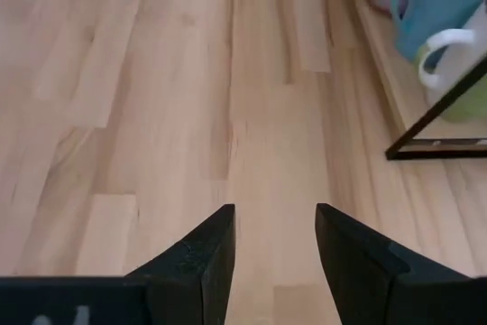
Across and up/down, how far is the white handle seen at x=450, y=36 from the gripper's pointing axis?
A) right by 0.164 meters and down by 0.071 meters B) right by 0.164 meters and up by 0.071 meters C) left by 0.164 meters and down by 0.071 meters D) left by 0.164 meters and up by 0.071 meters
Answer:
B
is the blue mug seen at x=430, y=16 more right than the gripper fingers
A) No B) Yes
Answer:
B
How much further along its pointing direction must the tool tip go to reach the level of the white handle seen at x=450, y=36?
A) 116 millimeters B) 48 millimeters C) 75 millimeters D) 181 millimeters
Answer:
D
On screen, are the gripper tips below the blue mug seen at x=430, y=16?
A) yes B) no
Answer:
A
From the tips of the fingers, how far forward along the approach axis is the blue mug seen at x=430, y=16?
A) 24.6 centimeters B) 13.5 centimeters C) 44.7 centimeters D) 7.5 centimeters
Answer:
A
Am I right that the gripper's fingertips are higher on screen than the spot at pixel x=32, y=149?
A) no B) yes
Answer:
A
